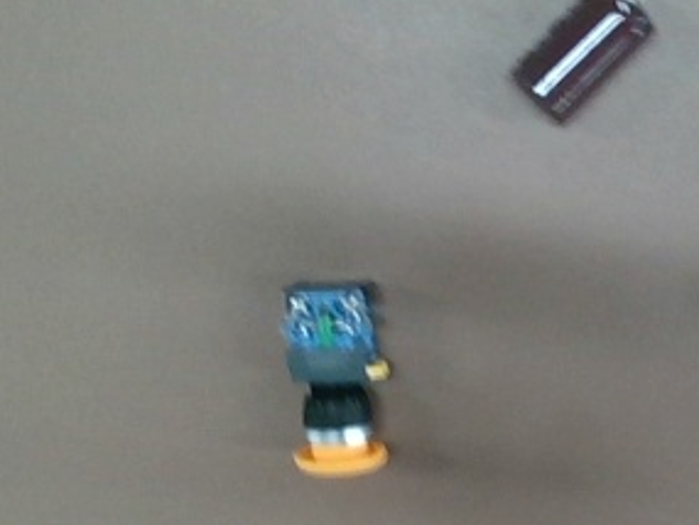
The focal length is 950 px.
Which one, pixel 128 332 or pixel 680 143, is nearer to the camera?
pixel 680 143

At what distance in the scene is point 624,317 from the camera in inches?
15.51

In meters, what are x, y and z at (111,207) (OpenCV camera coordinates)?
(-0.099, -0.022, 0.428)

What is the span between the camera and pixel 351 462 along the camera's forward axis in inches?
15.50

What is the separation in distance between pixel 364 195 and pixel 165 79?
9.3cm

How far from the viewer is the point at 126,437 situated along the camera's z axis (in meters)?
0.444

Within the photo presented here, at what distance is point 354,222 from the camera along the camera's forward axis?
410mm

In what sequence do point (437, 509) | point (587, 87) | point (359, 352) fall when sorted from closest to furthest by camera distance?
1. point (587, 87)
2. point (359, 352)
3. point (437, 509)

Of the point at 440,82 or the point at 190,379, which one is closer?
the point at 440,82

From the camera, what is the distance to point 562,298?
398 millimetres

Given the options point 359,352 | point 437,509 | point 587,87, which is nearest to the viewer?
point 587,87

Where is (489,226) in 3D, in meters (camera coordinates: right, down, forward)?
(0.059, -0.015, 0.399)

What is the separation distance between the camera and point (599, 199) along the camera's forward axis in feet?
1.276

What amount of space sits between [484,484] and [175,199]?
18.2cm

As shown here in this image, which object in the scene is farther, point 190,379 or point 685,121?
point 190,379

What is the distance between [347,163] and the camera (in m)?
0.407

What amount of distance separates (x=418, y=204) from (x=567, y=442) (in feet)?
0.403

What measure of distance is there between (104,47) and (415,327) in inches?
6.73

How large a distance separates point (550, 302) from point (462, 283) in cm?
3.9

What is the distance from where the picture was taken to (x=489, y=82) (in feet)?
1.281

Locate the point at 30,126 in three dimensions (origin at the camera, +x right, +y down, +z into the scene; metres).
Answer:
(-0.131, -0.055, 0.429)

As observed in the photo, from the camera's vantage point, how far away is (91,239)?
0.432 m
